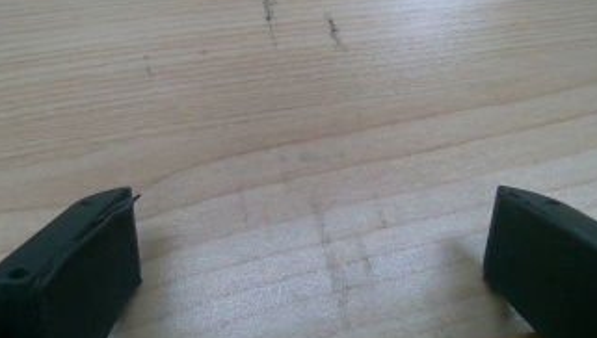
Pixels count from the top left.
<question>Estimate depth: the point at (538, 249). Use cm. Round it.</question>
<answer>8</answer>
<question>Report the depth value at the point at (501, 201). Use cm. Round it.</question>
<answer>9</answer>
<question>How far from the camera would you say the point at (517, 218) is (cm)? Round it.</question>
<answer>8</answer>
